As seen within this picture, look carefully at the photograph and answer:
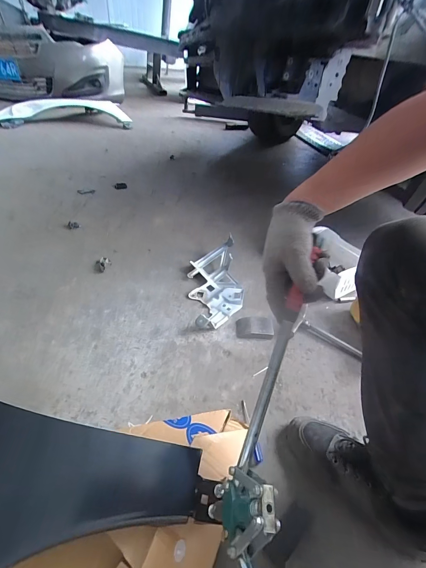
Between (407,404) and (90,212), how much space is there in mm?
1186

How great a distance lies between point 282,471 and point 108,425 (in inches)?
13.13

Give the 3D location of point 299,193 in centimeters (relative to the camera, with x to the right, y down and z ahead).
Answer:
(11.4, -11.9, 37.9)

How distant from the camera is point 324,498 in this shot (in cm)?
46.4

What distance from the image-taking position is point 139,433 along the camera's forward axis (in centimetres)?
49.2

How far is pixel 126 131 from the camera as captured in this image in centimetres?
220.0

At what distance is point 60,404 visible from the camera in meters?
0.586

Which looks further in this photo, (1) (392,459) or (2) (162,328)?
(2) (162,328)

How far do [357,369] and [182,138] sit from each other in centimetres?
196.5

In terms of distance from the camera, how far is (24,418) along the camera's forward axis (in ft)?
1.271

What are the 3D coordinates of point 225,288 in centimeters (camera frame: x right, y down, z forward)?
(3.7, 1.5, 83.7)

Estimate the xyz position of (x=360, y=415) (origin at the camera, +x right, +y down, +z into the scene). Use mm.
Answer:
(317, 282, 618)

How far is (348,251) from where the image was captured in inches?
39.76

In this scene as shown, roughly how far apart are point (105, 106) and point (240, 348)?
2360 mm

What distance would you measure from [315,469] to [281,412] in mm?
132

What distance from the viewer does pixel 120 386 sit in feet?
2.041

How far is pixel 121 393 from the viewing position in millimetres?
612

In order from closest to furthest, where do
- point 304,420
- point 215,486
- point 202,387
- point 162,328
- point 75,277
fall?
point 215,486, point 304,420, point 202,387, point 162,328, point 75,277

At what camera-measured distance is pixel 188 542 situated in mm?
401

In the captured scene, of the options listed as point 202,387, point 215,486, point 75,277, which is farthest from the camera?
point 75,277

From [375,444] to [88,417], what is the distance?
1.679 ft

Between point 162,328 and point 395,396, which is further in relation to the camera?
point 162,328

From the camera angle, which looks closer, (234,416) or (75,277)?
(234,416)
